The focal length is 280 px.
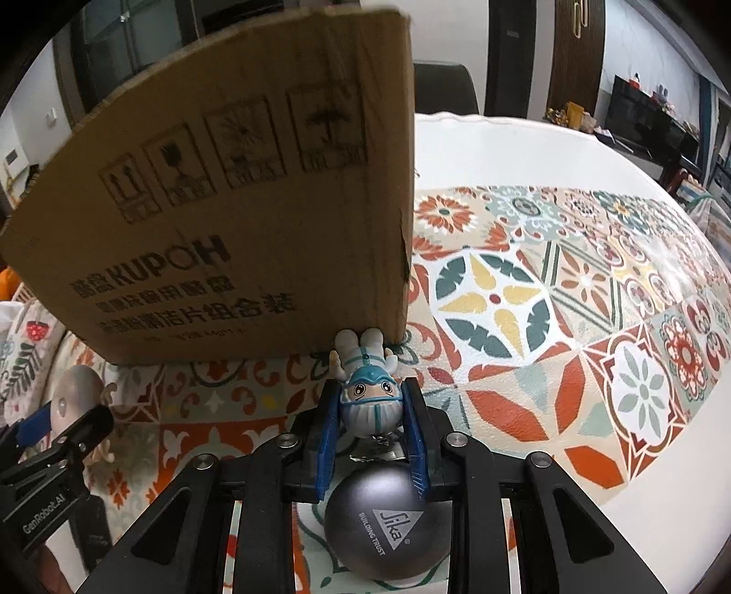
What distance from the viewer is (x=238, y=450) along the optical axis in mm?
124

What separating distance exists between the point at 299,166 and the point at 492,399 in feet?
0.442

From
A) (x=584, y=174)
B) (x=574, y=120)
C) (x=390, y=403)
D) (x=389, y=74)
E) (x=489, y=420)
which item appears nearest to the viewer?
(x=389, y=74)

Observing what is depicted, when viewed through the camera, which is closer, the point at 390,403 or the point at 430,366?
the point at 390,403

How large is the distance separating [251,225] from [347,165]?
0.034 meters

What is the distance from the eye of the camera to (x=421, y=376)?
0.143 metres

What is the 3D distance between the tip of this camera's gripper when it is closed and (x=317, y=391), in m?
0.031

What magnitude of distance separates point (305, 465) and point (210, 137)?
0.089m

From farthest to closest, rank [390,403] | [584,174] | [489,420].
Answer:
[584,174]
[489,420]
[390,403]

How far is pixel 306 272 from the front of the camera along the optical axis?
0.314ft

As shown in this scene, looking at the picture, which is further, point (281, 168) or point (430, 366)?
point (430, 366)

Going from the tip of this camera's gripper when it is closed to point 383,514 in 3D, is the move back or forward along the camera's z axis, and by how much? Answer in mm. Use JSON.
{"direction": "back", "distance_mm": 45}

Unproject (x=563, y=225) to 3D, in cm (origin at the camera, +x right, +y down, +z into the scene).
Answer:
(18.3, -8.4, 21.2)

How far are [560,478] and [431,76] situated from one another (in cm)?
74.7

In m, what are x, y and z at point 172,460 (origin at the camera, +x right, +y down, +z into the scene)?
(-0.116, 0.085, 0.118)

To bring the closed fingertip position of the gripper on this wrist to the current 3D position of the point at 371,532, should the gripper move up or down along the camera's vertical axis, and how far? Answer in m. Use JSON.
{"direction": "down", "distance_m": 0.043}

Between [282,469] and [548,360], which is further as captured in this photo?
[548,360]

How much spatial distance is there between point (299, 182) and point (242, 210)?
19 mm

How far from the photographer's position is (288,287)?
102 millimetres

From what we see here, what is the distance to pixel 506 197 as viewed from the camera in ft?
0.783

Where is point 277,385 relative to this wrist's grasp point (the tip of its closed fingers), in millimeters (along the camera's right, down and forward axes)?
(-52, 2, 16)

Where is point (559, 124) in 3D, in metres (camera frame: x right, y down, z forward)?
(1.558, -1.560, 1.517)

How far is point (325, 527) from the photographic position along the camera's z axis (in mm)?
88

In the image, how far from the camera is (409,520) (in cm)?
8.2

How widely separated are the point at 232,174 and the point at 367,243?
0.151ft

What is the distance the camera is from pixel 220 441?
127 mm

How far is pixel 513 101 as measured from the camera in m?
1.995
